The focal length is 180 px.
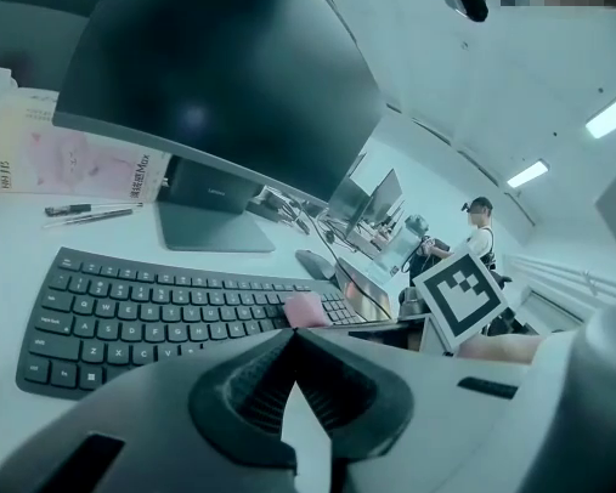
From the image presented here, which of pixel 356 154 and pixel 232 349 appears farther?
pixel 356 154

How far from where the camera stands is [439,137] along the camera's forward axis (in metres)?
3.47

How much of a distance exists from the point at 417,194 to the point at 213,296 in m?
4.66

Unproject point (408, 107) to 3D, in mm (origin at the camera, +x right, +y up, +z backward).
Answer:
(2399, 3183, -3377)

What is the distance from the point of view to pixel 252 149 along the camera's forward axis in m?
0.26

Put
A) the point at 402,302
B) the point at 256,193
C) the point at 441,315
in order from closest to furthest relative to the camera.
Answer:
the point at 441,315 < the point at 402,302 < the point at 256,193

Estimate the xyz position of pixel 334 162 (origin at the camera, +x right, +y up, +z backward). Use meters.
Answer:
(0.064, 0.195, -0.401)

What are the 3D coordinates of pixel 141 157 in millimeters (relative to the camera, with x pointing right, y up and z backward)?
(-248, 135, -195)

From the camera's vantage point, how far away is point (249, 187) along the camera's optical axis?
1.235ft

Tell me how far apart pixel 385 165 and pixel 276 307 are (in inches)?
184.15

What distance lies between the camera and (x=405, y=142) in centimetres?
378.5

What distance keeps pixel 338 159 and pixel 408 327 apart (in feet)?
1.25

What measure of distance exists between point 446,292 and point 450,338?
3.6 centimetres

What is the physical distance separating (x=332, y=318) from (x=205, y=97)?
0.35m

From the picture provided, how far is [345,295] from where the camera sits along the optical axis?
1.285ft

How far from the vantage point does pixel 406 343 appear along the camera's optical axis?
0.470ft

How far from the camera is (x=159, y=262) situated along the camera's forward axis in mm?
185

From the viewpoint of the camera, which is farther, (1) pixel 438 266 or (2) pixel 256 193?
(2) pixel 256 193

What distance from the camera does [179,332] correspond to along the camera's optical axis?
5.04 inches

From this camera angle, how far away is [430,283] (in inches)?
5.39

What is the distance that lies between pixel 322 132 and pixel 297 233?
0.984 feet

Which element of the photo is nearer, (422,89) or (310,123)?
(310,123)

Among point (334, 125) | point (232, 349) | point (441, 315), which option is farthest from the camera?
point (334, 125)
